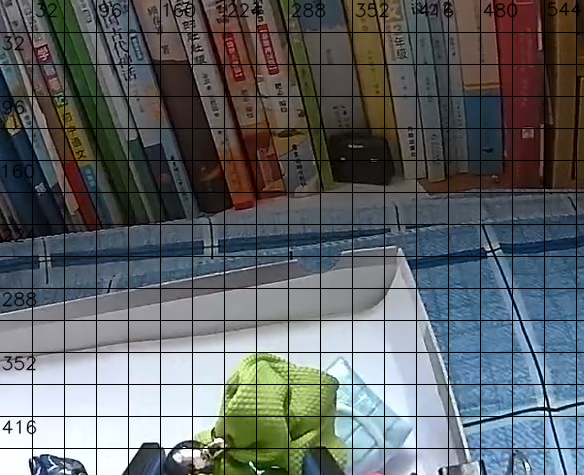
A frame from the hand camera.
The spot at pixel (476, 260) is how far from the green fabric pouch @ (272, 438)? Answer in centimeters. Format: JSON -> {"result_cm": 19.9}
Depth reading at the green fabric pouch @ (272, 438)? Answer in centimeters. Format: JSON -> {"result_cm": 13.1}
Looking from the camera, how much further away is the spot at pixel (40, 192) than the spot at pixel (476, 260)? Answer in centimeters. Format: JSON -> {"result_cm": 5.6}
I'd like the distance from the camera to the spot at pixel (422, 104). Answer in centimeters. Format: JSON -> {"result_cm": 36.1}
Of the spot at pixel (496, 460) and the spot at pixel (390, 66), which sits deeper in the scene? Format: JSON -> {"result": "spot at pixel (390, 66)"}
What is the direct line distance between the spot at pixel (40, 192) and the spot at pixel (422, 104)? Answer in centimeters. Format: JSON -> {"result_cm": 24.7}
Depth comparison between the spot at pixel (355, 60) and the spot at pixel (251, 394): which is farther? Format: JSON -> {"result": "spot at pixel (355, 60)"}
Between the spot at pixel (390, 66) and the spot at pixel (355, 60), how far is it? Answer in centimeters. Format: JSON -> {"result_cm": 2.2}
